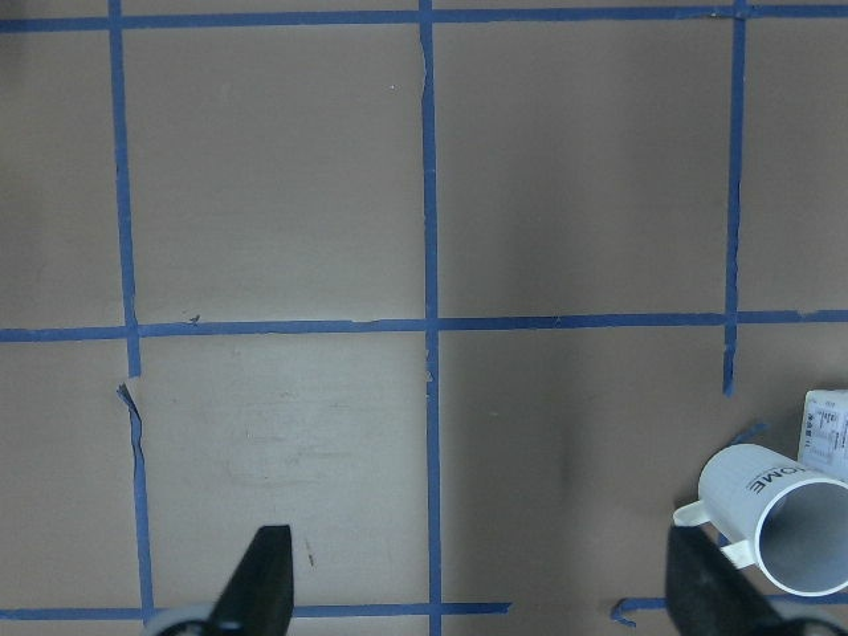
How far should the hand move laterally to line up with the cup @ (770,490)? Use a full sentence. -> With respect to the gripper tips, the lateral displacement of the cup @ (770,490) is 225 mm right.
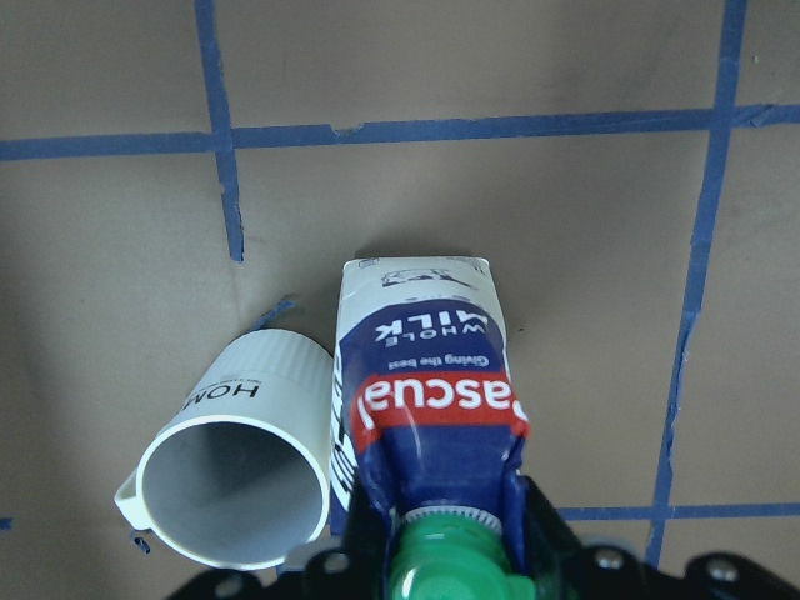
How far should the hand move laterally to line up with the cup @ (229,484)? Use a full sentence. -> With respect to the gripper tips, the lateral displacement of the cup @ (229,484) is 105 mm left.
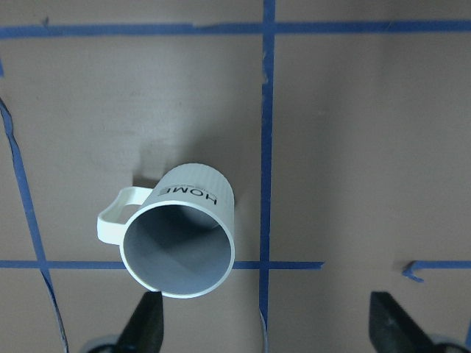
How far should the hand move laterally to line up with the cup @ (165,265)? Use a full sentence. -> With respect to the gripper tips, the lateral displacement of the cup @ (165,265) is 68 mm left.
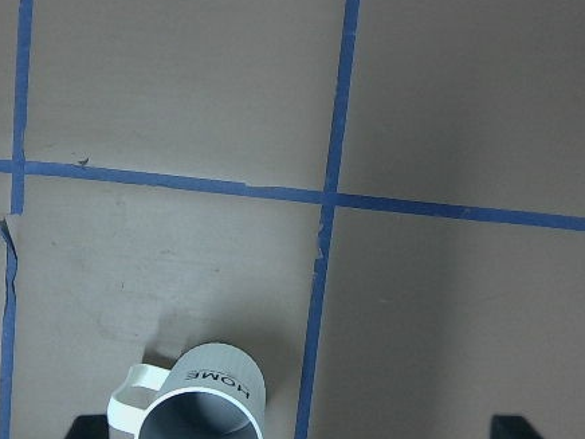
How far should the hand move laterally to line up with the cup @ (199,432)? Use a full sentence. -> With respect to the gripper tips, the lateral displacement of the cup @ (199,432) is 50 mm left.
